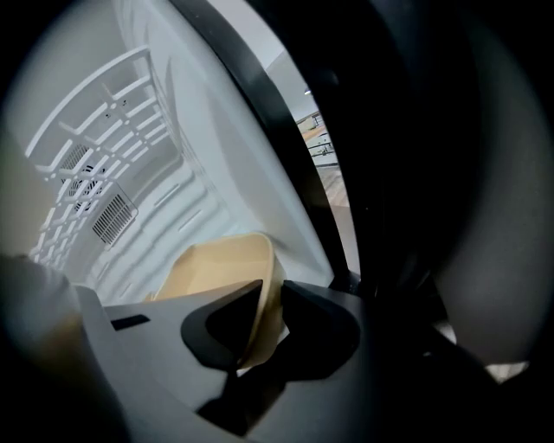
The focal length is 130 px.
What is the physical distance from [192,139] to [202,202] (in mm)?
158

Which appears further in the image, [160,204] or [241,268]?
[160,204]

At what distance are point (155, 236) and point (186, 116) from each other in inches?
8.77

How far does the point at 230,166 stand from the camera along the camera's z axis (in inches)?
3.03

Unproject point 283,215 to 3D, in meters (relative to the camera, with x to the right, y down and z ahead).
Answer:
(0.005, -0.002, 0.076)

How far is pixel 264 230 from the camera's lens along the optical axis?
5.15 inches

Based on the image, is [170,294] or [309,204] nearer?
[309,204]

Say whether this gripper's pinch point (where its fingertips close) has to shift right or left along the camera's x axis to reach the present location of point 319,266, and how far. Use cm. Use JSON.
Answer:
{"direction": "right", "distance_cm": 4.3}

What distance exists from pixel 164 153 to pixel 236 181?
0.186 metres

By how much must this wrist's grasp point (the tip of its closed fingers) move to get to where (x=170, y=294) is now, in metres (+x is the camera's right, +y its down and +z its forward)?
(-0.135, 0.050, 0.026)

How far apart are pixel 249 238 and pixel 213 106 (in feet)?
0.355

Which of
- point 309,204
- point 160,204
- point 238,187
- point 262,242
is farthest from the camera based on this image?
point 160,204

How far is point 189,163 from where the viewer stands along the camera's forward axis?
182 millimetres

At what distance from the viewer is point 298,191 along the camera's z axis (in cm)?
6.5

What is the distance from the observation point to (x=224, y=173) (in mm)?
92

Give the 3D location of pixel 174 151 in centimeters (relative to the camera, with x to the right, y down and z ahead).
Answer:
(-16.3, -10.7, 16.6)

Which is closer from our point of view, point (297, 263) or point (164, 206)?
point (297, 263)

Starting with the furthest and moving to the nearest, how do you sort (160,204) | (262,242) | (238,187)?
(160,204)
(262,242)
(238,187)

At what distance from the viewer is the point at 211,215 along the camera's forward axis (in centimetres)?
23.4

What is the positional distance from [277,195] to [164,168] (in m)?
0.228

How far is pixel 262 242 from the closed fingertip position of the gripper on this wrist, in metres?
0.035

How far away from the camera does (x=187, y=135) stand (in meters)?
0.082

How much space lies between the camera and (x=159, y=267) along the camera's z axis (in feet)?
0.629

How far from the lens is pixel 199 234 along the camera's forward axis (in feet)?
0.746

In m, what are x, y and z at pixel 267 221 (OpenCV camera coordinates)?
(-0.006, 0.003, 0.102)

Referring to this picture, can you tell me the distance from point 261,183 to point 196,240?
0.732 ft

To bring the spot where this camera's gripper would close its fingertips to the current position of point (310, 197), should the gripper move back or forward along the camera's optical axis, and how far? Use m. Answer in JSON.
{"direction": "back", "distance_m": 0.037}
